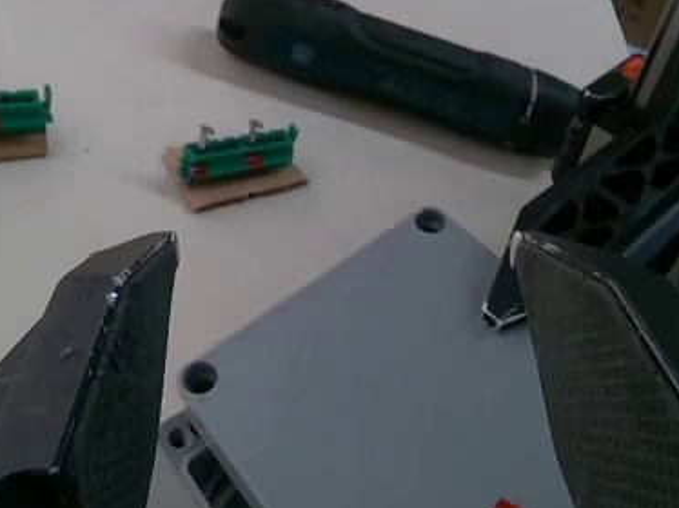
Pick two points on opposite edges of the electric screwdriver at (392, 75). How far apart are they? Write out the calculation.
True size ≈ 3.5 cm
Edges: (383, 104), (408, 28)
Size in the image = √((408 − 383)² + (104 − 28)²) = 80 px
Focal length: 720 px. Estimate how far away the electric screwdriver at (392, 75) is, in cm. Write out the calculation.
Depth = focal length × true size / size in the image = 720 × 3.5 / 80 = 31.5 cm
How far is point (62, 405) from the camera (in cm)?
6.1
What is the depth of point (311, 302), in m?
0.17
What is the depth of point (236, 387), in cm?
15.3
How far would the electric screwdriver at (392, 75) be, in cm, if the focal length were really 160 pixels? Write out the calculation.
Depth = focal length × true size / size in the image = 160 × 3.5 / 80 = 7.0 cm
